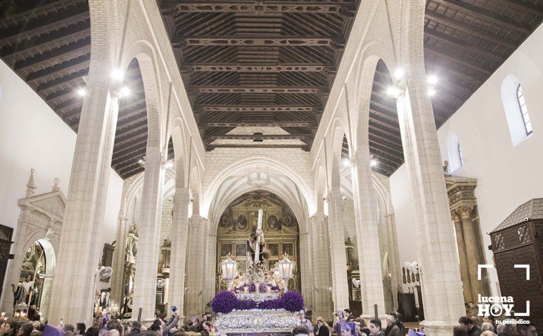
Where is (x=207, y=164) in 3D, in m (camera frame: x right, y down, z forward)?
(-3.38, -0.18, 20.86)

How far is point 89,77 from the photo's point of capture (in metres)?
7.39

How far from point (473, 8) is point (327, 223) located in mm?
11969

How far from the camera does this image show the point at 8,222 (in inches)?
417

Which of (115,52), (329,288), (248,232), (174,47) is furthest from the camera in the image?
(248,232)

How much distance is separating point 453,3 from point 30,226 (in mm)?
12878

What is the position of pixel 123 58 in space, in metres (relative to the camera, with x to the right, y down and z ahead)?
(-3.13, -2.32, 8.33)

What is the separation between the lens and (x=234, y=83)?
56.4ft

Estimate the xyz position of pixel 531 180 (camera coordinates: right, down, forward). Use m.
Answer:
(6.18, 0.30, 9.38)

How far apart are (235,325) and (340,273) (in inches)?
250

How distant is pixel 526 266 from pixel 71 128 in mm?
14159

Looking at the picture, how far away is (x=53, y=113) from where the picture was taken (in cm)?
1279

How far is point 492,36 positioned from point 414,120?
15.2 feet

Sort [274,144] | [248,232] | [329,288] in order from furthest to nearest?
[248,232] → [274,144] → [329,288]

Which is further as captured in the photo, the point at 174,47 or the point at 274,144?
the point at 274,144

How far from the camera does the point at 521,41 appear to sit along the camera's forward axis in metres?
9.58

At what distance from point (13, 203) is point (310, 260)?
1765 centimetres

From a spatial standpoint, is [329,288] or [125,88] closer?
[125,88]

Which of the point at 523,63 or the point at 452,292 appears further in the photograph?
the point at 523,63

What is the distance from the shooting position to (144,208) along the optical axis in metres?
11.0

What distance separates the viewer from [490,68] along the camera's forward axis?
10.7 meters

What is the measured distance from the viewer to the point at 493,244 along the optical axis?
28.7 ft

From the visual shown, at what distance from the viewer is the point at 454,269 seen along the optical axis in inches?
251
